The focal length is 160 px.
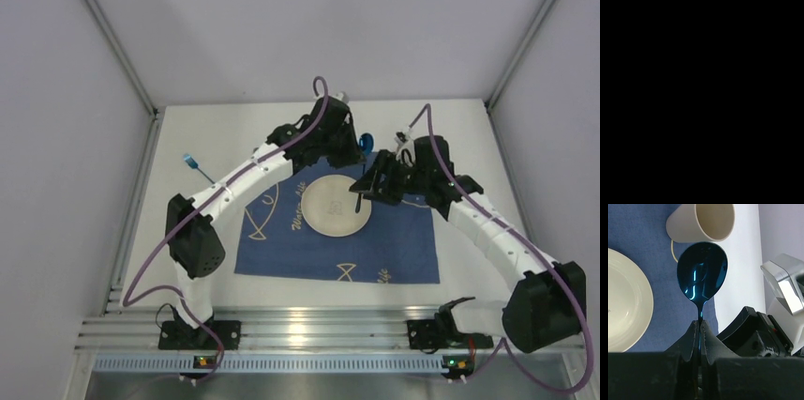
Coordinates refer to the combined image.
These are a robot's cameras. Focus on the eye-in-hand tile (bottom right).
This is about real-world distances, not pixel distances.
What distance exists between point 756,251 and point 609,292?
460 millimetres

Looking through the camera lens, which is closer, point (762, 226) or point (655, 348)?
point (655, 348)

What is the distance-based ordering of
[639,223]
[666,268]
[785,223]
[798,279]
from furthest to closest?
[785,223] > [666,268] > [639,223] > [798,279]

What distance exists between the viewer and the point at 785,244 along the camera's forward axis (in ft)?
1.757

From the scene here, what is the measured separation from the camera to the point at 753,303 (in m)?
0.587

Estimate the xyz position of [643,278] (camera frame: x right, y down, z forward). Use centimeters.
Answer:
(-11.9, -4.5, 29.8)

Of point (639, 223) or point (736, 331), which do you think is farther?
point (639, 223)

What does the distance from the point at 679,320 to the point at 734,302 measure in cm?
20.6

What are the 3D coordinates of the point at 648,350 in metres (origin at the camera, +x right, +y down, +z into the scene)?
(-0.130, 0.110, 0.353)

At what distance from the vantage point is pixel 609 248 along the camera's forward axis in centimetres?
25.3

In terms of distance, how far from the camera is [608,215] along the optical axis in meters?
0.263

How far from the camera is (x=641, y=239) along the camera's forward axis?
0.304 meters

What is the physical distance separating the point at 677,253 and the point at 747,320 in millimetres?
258

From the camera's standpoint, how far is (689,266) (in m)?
0.125

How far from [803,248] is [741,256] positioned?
192mm

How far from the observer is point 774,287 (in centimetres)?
15.1

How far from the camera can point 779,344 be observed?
138 mm
